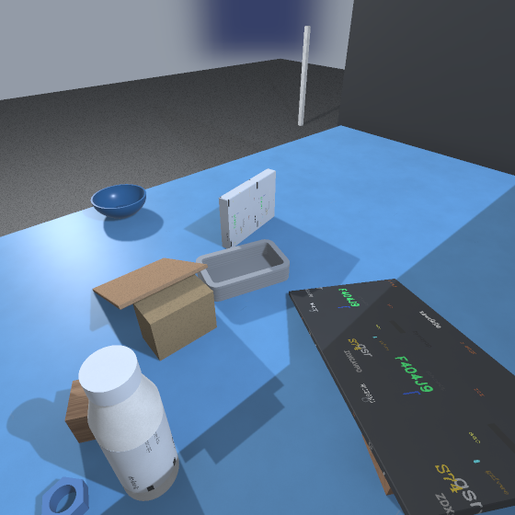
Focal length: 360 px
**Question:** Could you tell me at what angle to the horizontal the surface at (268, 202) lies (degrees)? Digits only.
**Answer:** 90

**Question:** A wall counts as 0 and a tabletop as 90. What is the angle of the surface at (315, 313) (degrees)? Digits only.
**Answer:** 75

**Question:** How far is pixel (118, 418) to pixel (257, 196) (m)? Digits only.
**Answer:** 0.362

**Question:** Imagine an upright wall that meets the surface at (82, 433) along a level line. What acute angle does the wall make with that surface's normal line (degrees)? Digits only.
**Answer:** 90

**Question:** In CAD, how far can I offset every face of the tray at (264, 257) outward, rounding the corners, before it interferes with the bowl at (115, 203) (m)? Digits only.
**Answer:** 0.166

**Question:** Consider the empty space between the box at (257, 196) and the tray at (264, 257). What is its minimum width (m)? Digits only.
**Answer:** 0.024

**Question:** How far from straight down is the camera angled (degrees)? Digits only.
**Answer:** 53

